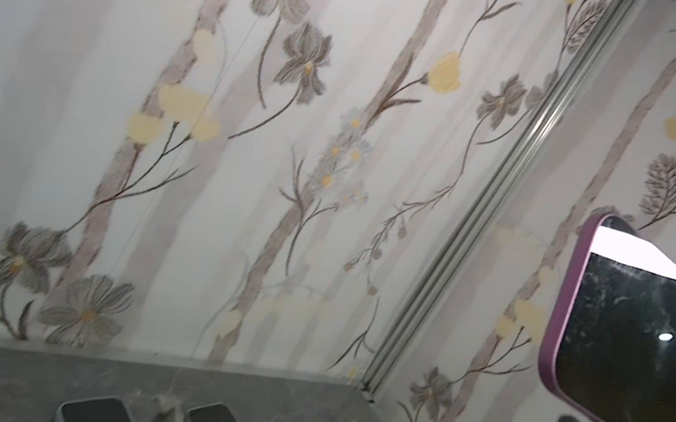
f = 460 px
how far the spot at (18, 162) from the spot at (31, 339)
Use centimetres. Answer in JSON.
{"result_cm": 22.1}

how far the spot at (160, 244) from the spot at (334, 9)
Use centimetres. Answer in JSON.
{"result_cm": 38.4}

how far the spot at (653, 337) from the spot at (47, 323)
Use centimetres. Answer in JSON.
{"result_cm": 65.8}

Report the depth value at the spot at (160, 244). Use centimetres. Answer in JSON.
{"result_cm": 65.0}

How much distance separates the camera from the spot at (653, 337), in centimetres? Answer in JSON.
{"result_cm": 18.1}

